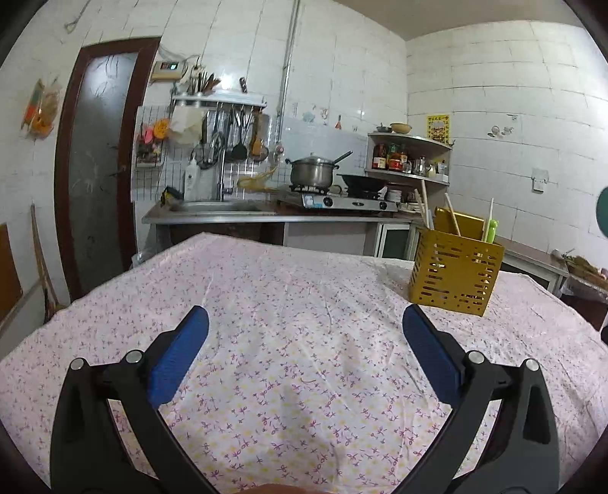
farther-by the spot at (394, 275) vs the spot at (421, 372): 264 millimetres.
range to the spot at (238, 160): 1288 millimetres.
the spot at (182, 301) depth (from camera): 292 millimetres.
